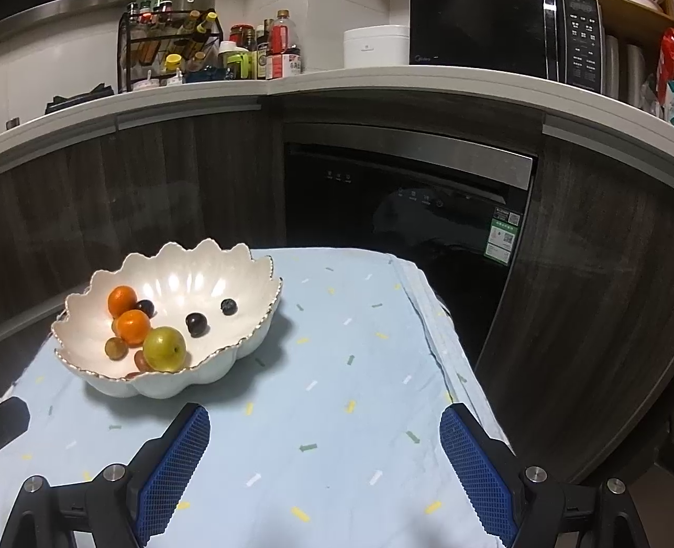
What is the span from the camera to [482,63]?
0.512 m

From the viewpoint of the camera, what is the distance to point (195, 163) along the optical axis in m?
0.664

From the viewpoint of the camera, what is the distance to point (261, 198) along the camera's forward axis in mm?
833

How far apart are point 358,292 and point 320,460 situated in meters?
0.260

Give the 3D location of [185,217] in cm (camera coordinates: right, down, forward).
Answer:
(-35.5, -14.1, 69.7)

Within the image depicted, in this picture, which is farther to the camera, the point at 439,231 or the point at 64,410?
the point at 439,231

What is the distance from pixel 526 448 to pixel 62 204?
1056 millimetres

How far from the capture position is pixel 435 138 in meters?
0.475

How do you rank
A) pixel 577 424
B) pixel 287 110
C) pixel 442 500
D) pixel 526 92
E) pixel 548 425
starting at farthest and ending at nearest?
pixel 287 110 → pixel 548 425 → pixel 577 424 → pixel 526 92 → pixel 442 500

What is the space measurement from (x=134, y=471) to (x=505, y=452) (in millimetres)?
104

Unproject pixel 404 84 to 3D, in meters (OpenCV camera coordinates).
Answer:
(0.110, -0.309, 0.451)

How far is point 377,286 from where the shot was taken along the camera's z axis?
465 millimetres

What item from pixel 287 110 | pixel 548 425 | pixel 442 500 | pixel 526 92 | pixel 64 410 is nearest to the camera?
pixel 442 500

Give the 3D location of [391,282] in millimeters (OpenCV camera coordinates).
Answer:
(81, 11, 471)

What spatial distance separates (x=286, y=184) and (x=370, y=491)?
73.8 cm

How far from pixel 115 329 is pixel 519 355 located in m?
0.600

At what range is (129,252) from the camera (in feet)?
2.037

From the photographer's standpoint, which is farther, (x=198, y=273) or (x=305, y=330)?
(x=198, y=273)

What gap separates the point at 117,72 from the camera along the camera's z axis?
76.4cm

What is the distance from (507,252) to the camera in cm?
44.7

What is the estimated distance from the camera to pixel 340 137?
0.626 m

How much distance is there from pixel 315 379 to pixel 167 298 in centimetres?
25.4

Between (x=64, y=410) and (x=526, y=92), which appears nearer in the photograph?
(x=64, y=410)
